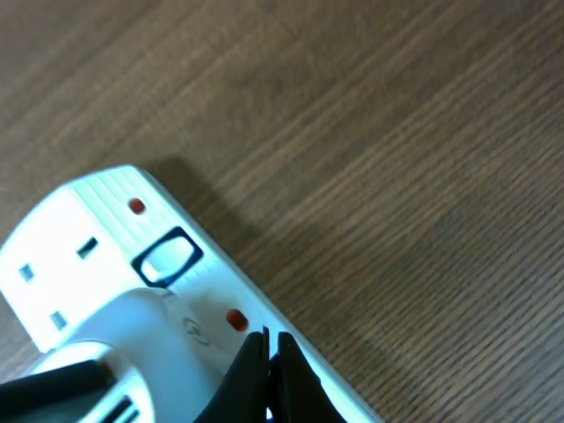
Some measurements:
From where the picture was taken, point [283, 153] is about 15.0 centimeters away.
Point [158, 317] sits 9.0 centimeters from the camera.
Out of point [477, 186] and point [154, 316], closest to the camera is point [154, 316].
The photo places point [310, 181] at a depth of 14.5 centimeters.
